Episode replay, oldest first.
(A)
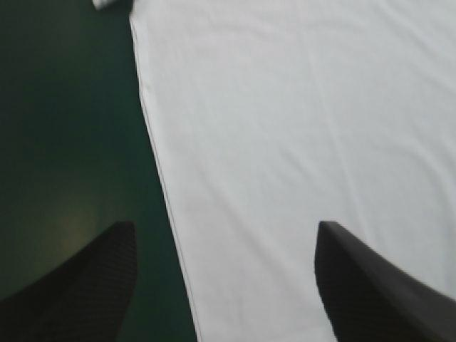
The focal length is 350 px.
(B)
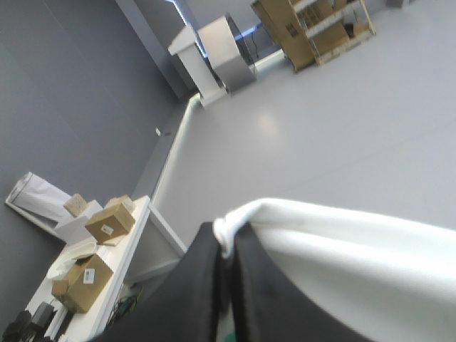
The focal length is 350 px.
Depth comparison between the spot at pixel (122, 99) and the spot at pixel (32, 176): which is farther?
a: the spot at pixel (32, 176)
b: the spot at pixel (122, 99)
b

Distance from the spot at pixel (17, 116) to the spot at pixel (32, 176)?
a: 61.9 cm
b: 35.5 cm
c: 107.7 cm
a

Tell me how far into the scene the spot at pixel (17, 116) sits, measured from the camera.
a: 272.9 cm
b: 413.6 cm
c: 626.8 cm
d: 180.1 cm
a

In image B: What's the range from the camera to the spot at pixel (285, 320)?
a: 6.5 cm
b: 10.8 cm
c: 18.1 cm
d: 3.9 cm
a

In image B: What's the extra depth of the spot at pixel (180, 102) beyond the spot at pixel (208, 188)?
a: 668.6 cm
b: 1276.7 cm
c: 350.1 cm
c

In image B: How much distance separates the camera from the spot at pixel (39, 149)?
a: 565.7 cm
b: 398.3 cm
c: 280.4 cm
c

